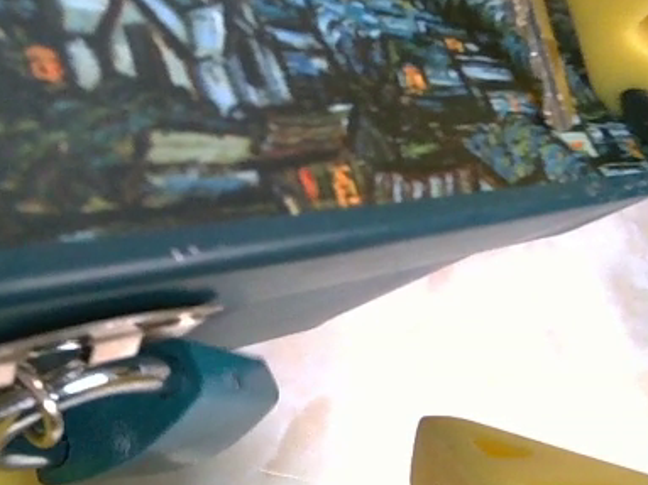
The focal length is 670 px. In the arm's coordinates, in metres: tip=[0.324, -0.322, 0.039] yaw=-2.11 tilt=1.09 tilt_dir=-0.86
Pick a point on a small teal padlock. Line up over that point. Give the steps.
Small teal padlock: pixel (166, 406)
Where the gripper would land: (163, 469)
Gap right in the image ≈ -0.022 m
Gap up in the image ≈ -0.002 m
Image right, in the arm's axes = (cos(yaw), sin(yaw)) = (cos(-2.11), sin(-2.11)) = (-0.513, -0.858)
Image up, in the arm's axes = (-sin(yaw), cos(yaw)) = (0.858, -0.513)
Move = gap right · image right + gap up · image up = -0.022 · (-0.513, -0.858) + (-0.002) · (0.858, -0.513) = (0.010, 0.020) m
Goal = tip + move = (0.324, -0.322) + (0.010, 0.020) = (0.334, -0.302) m
Length of the move = √(0.010² + 0.020²) = 0.022 m
Already lined up (within 0.02 m)? 0.022 ≥ 0.02, so no
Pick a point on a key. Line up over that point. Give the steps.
Key: pixel (538, 27)
Where the gripper would land: (163, 469)
Gap right in the image ≈ 0.006 m
Gap up in the image ≈ 0.037 m
Image right, in the arm's axes = (cos(yaw), sin(yaw)) = (cos(-2.11), sin(-2.11)) = (-0.513, -0.858)
Image up, in the arm's axes = (-sin(yaw), cos(yaw)) = (0.858, -0.513)
Move = gap right · image right + gap up · image up = 0.006 · (-0.513, -0.858) + 0.037 · (0.858, -0.513) = (0.029, -0.024) m
Goal = tip + move = (0.324, -0.322) + (0.029, -0.024) = (0.353, -0.346) m
Length of the move = √(0.029² + (-0.024)²) = 0.038 m
Already lined up (within 0.02 m)? 0.038 ≥ 0.02, so no
